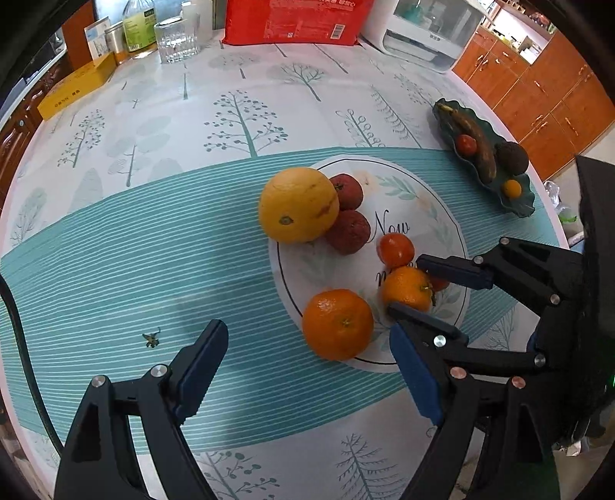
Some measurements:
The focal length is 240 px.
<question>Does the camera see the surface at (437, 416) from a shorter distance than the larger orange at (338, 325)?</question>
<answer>Yes.</answer>
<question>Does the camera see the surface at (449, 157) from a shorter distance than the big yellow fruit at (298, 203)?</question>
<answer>No.</answer>
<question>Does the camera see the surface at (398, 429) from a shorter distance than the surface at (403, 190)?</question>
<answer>Yes.</answer>
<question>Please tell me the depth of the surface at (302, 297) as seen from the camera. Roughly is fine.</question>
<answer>0.17 m.</answer>
